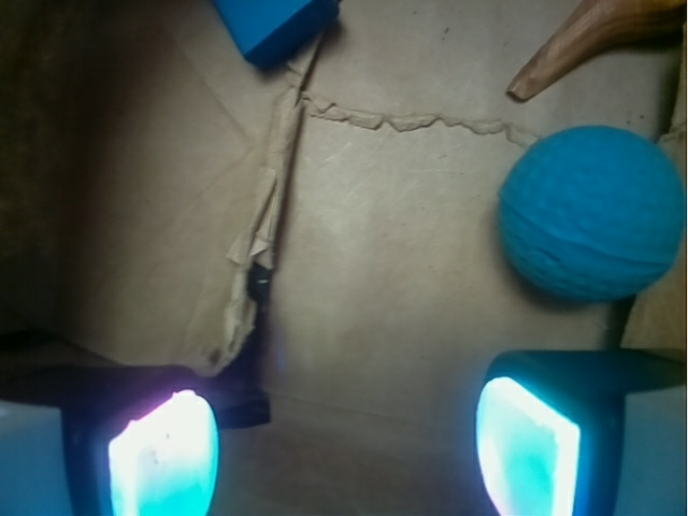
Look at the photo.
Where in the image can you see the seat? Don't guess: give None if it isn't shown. None
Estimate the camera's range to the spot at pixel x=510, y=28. 9.5 centimetres
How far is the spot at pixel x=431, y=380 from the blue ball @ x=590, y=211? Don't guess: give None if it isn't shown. 6.1 centimetres
